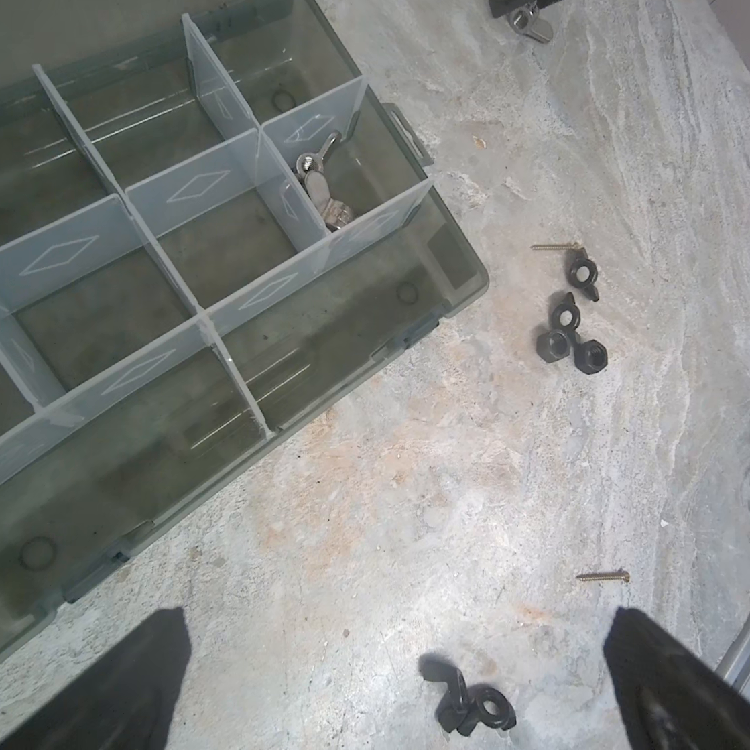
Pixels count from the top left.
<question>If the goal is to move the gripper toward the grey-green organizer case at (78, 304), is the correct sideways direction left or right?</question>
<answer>left</answer>
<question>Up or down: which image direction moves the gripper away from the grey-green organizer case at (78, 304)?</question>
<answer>down</answer>
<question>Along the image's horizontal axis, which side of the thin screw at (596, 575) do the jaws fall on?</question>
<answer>left</answer>
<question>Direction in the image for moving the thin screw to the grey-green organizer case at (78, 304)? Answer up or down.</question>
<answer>up</answer>
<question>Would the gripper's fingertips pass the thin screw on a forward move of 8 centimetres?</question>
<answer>no</answer>
